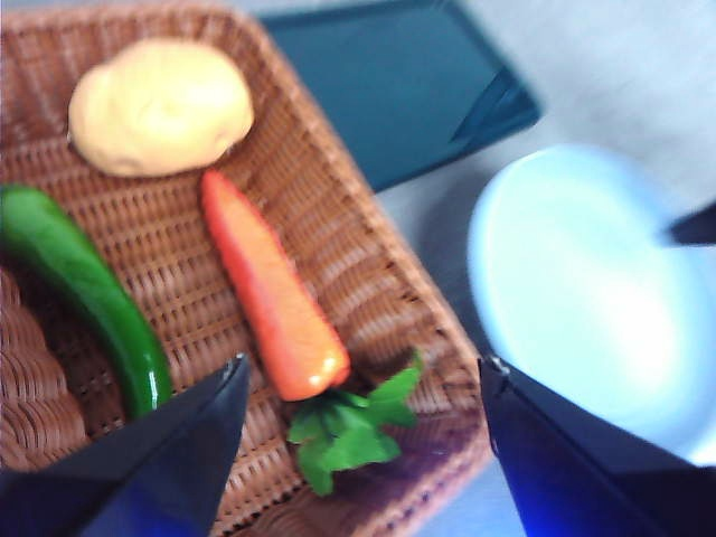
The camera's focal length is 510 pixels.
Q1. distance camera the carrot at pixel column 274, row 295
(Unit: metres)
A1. 0.251m.

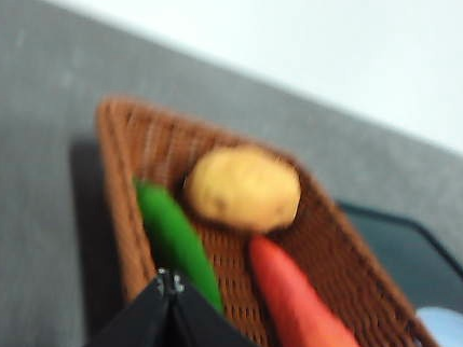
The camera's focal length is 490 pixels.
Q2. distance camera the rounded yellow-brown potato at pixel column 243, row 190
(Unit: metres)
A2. 0.346m.

